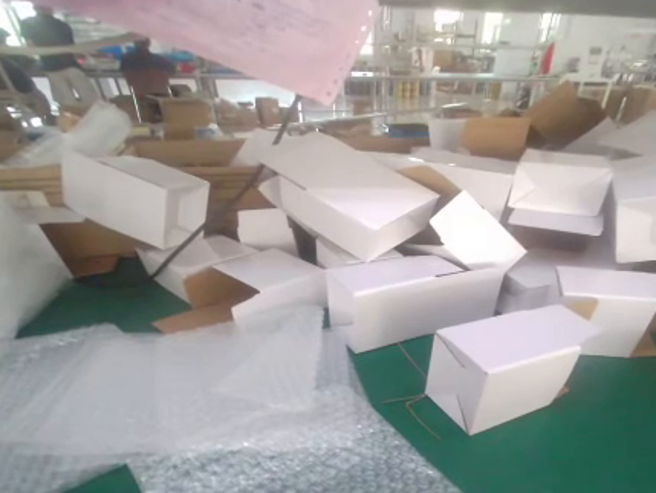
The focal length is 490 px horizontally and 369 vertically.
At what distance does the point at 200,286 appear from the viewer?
642 millimetres

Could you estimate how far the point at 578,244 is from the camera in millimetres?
577

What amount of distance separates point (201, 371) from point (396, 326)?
0.209 metres

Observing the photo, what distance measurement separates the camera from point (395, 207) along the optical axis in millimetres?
521

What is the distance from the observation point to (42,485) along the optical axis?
0.365 meters

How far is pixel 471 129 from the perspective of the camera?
0.807m

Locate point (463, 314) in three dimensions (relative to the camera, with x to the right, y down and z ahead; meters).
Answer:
(0.161, 0.107, 0.551)

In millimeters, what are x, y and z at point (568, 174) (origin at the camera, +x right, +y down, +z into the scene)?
(288, -112, 577)

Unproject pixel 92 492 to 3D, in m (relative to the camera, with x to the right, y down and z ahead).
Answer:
(-0.178, 0.247, 0.355)

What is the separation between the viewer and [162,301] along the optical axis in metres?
0.793

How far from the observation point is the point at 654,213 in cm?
51.3

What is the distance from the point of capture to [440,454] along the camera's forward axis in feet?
1.267

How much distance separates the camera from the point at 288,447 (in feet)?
1.231
